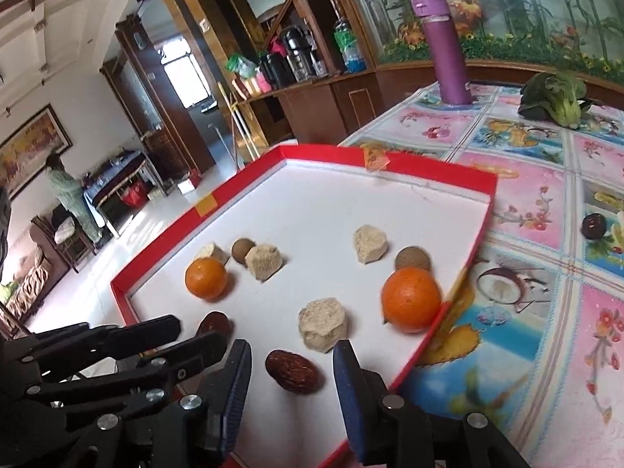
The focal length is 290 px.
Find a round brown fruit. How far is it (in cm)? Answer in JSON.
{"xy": [410, 257], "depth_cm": 16.0}
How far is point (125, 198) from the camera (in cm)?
346.5
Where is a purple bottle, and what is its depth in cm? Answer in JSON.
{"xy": [451, 72], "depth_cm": 34.8}
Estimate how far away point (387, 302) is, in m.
0.138
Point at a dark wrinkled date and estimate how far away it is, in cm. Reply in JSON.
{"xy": [293, 373], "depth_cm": 13.7}
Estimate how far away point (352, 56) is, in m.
1.118
